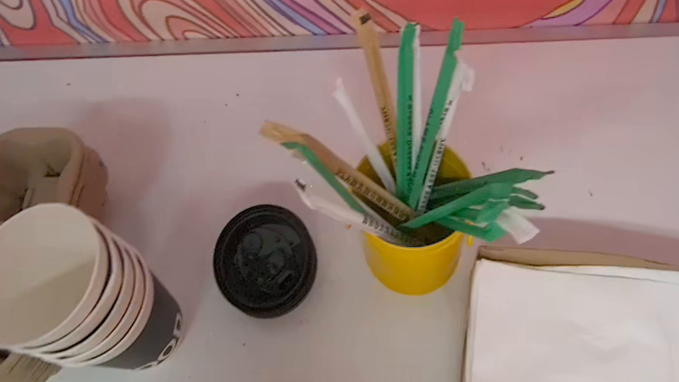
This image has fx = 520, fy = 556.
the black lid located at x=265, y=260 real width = 9.3 centimeters
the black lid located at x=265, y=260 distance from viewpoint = 48.6 centimeters
